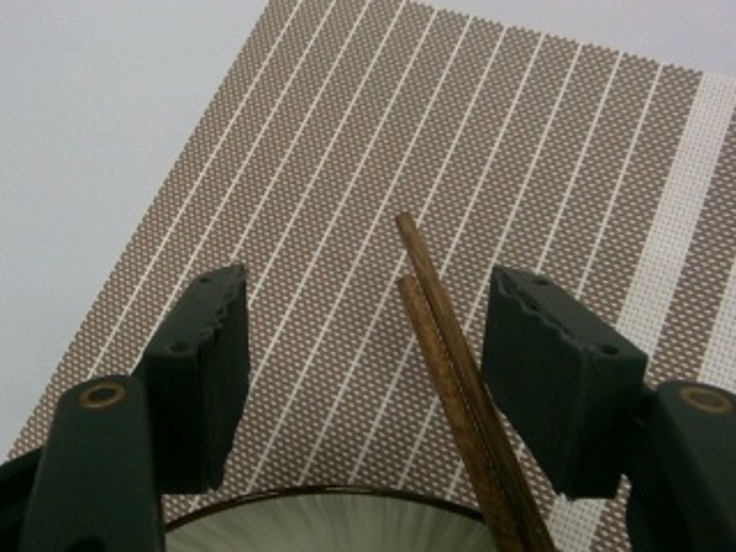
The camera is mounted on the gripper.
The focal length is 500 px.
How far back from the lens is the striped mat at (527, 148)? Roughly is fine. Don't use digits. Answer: sixteen centimetres
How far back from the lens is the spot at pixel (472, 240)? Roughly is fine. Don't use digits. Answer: sixteen centimetres
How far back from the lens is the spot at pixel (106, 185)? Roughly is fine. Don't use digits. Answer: seventeen centimetres
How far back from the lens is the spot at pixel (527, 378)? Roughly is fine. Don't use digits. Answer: nine centimetres
